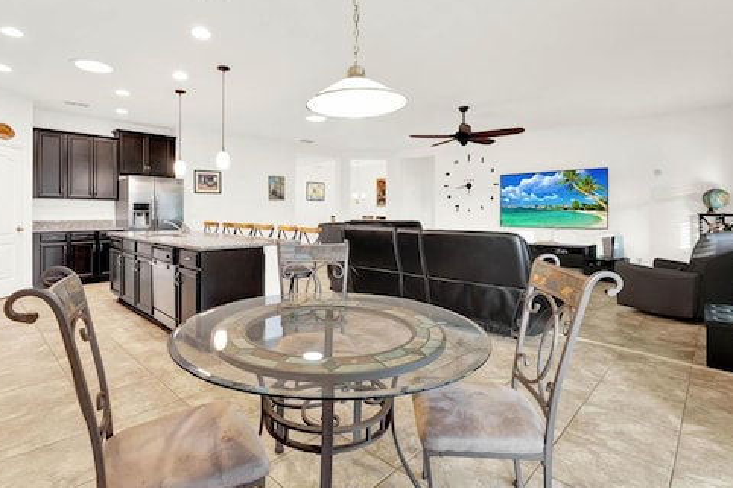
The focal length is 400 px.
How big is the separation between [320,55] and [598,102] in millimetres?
4206

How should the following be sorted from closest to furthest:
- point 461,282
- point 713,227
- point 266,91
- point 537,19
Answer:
point 537,19 → point 461,282 → point 266,91 → point 713,227

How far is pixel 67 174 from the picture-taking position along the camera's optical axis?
561 centimetres

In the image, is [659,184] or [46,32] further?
[659,184]

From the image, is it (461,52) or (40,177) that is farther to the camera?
(40,177)

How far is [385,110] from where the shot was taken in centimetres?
209

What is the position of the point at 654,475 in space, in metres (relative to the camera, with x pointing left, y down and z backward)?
(-1.28, 1.03, -1.96)

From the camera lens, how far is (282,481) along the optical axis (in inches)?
71.4

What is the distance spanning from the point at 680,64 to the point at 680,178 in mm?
2872

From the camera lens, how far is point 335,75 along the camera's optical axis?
4.34 meters

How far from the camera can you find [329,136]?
800cm

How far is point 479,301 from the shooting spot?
374 centimetres

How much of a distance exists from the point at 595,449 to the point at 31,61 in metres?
5.64

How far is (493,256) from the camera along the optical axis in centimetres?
352

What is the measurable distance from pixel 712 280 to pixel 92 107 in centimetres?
795

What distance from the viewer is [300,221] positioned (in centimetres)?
1056

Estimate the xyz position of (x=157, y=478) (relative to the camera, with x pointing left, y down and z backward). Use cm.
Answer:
(58, 64, -111)

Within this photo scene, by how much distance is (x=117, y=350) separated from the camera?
3.24 meters

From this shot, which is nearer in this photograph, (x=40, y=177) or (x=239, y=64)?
(x=239, y=64)

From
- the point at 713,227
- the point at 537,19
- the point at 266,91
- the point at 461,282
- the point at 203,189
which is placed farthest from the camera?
the point at 203,189

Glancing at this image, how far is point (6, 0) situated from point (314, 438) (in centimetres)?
368

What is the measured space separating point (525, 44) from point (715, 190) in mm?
4339

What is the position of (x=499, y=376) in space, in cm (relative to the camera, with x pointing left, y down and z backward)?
(-93, 93, -297)
